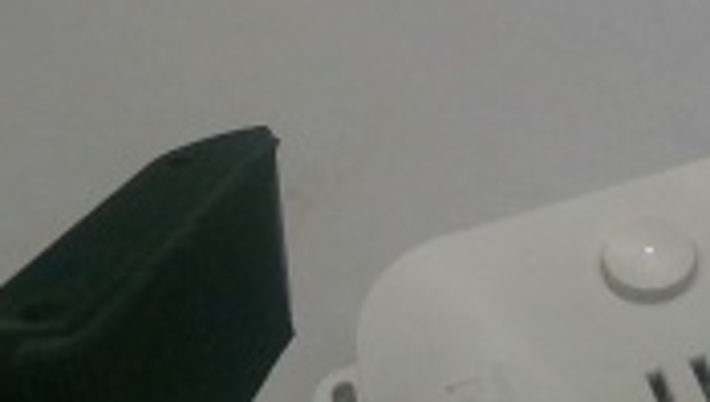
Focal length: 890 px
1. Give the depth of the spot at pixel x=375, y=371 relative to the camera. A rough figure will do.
~13 centimeters.
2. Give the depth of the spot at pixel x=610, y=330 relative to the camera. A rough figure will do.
~12 centimeters.
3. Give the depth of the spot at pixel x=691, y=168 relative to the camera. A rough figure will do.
~14 centimeters.
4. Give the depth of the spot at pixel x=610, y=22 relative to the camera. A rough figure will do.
~21 centimeters.
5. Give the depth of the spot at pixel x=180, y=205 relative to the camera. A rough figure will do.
~8 centimeters.
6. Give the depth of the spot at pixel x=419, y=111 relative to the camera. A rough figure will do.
~21 centimeters.
